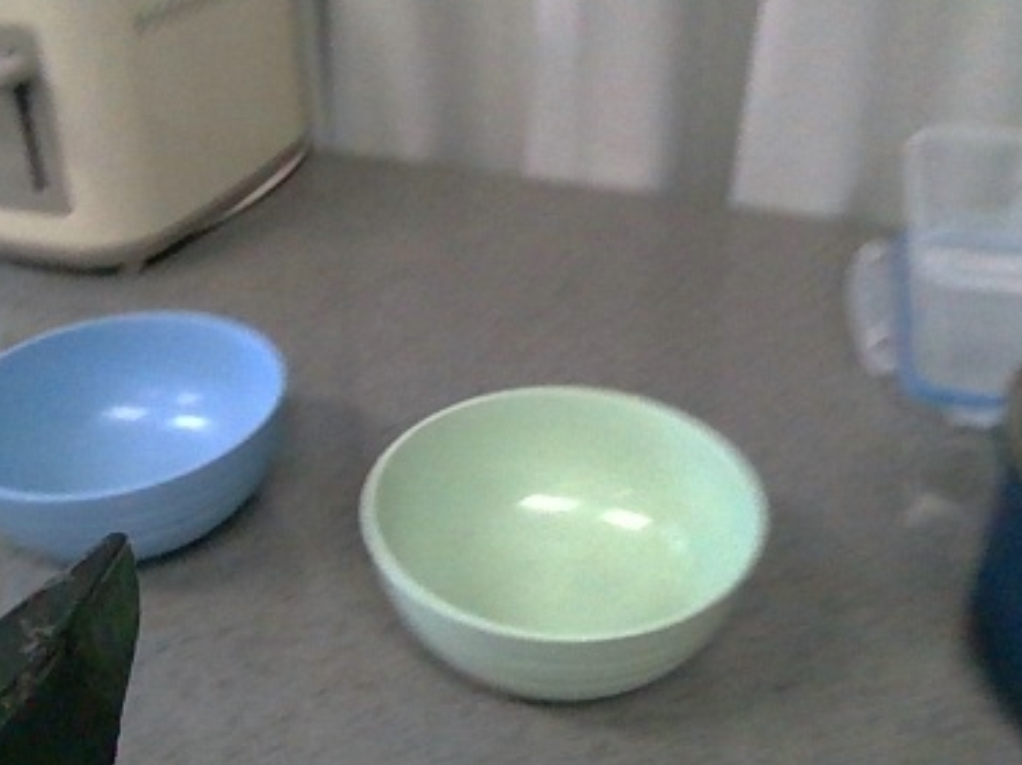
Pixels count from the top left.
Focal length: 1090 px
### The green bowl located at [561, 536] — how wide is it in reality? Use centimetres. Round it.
about 13 cm

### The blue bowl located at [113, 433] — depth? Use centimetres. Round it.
about 48 cm

